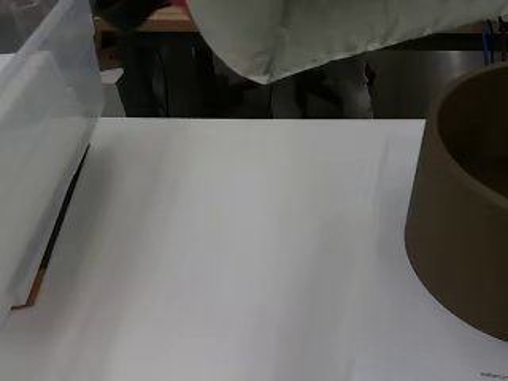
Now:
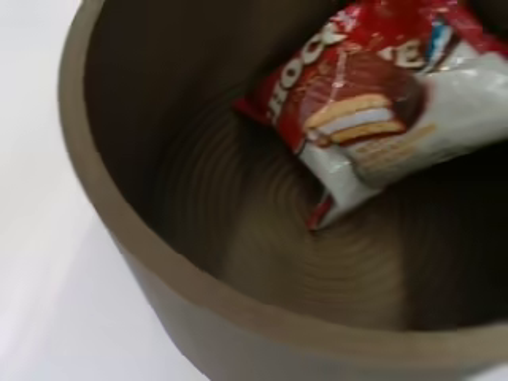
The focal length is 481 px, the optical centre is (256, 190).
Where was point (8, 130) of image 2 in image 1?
[247, 216]
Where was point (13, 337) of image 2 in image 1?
[283, 347]
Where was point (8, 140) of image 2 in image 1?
[249, 222]
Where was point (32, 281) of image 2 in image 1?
[288, 311]
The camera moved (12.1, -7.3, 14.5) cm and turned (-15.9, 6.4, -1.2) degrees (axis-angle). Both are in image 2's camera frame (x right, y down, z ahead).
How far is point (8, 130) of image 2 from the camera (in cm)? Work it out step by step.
Match in image 1: (247, 216)
Lens distortion: small
Without the rotation = (247, 216) rotated by (15.9, -6.4, 1.2) degrees = (193, 79)
Shift in x = 193 − 8 = 185 px
Pixels from centre = 193 − 256 = -63 px
Depth = (focal length × move right − pixels from centre × move ahead) / shift = (481 × 12.1 − (-63) × 14.5) / 185 = (5820.1 − (-913.5)) / 185 = 6733.6 / 185 = 36.4 cm
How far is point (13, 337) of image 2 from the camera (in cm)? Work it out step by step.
Match in image 1: (283, 347)
Lens distortion: small
Without the rotation = (283, 347) rotated by (15.9, -6.4, 1.2) degrees = (227, 208)
Shift in x = 227 − 13 = 214 px
Pixels from centre = 227 − 256 = -29 px
Depth = (focal length × move right − pixels from centre × move ahead) / shift = (481 × 12.1 − (-29) × 14.5) / 214 = (5820.1 − (-420.5)) / 214 = 6240.6 / 214 = 29.2 cm
